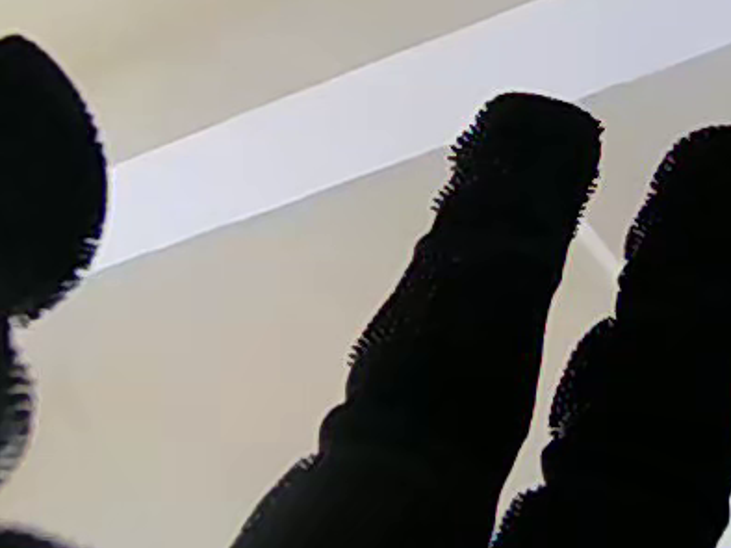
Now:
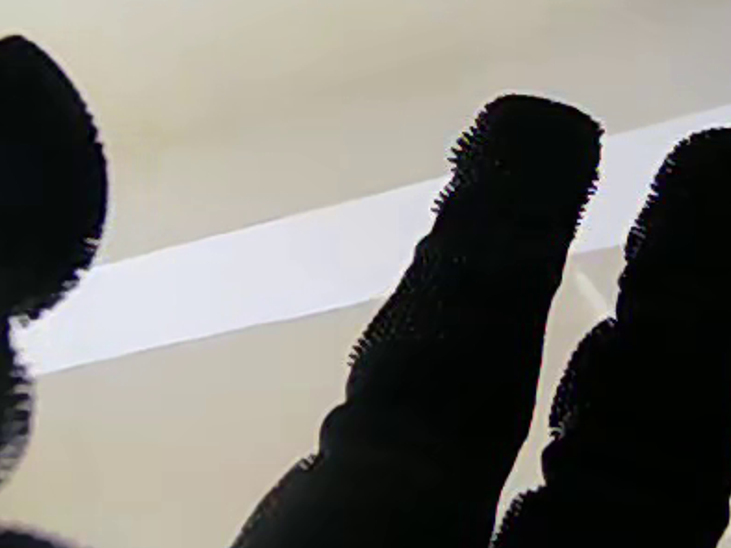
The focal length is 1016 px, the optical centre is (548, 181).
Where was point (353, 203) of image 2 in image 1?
[292, 97]
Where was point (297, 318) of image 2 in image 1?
[251, 217]
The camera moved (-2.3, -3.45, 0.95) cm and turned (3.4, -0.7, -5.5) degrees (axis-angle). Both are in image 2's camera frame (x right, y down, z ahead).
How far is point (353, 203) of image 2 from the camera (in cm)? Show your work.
Same point in image 1: (292, 97)
Lens distortion: small
Corrected for the turn = (292, 97) rotated by (-3.4, 0.7, 5.5) degrees = (312, 134)
Parallax in y = 134 - 203 = -69 px
Pixels from centre = 134 - 181 = -47 px
Depth = (focal length × move down - pixels from centre × move ahead) / parallax = (1016 × (-3.45) - (-47) × 0.95) / (-69) = (-3505.2 - (-44.65)) / (-69) = -3460.55 / (-69) = 50.2 cm
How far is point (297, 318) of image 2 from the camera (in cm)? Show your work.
Same point in image 1: (251, 217)
Lens distortion: small
Corrected for the turn = (251, 217) rotated by (-3.4, 0.7, 5.5) degrees = (259, 249)
Parallax in y = 249 - 318 = -69 px
Pixels from centre = 249 - 181 = 68 px
Depth = (focal length × move down - pixels from centre × move ahead) / parallax = (1016 × (-3.45) - 68 × 0.95) / (-69) = (-3505.2 - 64.6) / (-69) = -3569.8 / (-69) = 51.7 cm
